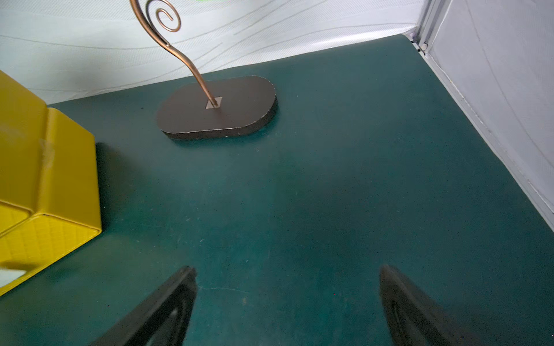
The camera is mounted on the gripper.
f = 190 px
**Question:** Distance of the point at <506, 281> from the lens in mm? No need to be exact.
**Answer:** 190 mm.

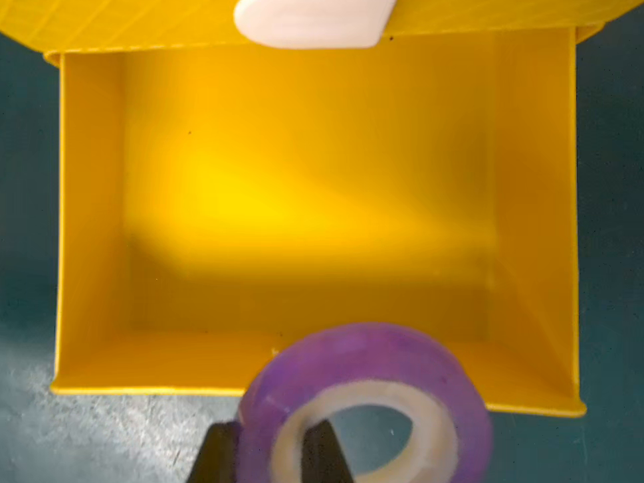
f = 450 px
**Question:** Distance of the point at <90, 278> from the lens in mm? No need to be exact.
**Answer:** 176 mm.

